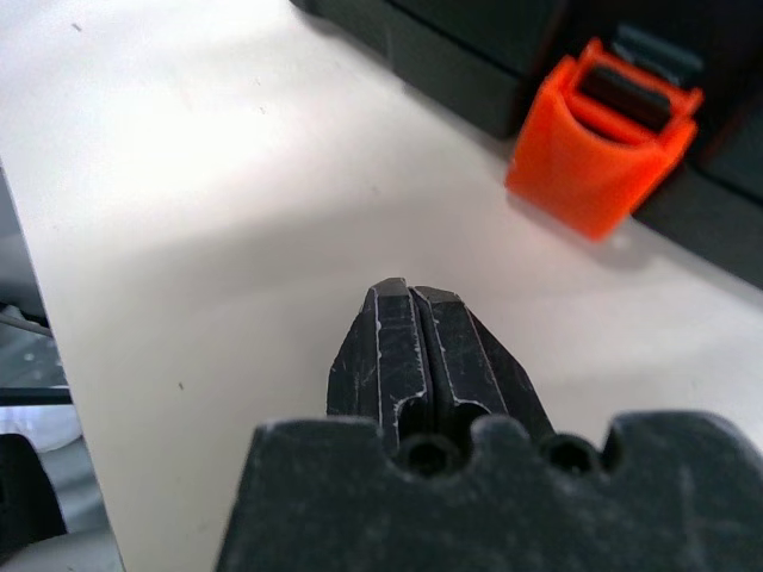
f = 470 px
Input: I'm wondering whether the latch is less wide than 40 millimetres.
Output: yes
